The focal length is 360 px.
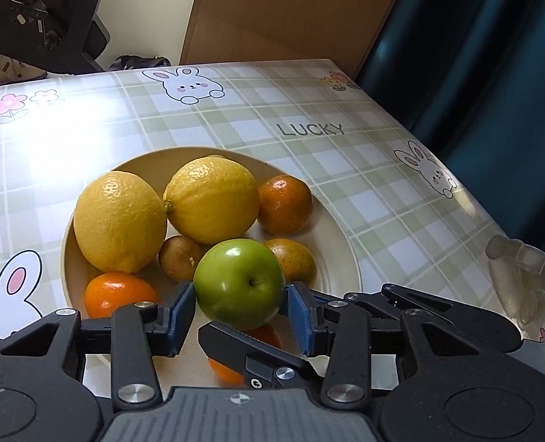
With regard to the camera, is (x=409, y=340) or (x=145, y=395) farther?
(x=409, y=340)

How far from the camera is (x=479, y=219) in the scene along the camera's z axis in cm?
39.3

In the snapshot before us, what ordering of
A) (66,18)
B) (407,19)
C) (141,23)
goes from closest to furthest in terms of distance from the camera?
(407,19) → (66,18) → (141,23)

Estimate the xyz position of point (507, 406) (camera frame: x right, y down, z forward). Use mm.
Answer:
(46, 36, 51)

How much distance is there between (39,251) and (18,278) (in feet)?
0.080

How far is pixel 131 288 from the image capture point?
168 mm

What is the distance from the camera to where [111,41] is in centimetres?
99.6

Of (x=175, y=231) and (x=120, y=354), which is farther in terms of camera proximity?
(x=175, y=231)

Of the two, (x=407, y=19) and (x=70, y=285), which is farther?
(x=407, y=19)

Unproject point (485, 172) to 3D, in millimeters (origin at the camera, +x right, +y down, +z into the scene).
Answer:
(311, -66, 446)

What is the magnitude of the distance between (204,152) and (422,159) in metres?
0.301

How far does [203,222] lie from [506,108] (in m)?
0.445

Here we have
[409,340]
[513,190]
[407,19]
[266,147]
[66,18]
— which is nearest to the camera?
[409,340]

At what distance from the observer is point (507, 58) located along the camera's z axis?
388 millimetres

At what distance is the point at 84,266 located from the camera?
0.183 metres

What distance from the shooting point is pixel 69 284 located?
165 mm

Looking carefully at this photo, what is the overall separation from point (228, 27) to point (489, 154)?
1.462 feet

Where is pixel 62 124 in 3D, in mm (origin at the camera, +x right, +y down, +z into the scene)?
(-184, -84, 266)

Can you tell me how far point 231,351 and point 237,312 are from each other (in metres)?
0.020

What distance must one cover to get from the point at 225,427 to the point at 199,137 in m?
0.289

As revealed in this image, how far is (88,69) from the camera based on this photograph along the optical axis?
813 millimetres

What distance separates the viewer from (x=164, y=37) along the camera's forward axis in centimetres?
104.1

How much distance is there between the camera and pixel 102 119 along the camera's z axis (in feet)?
0.938
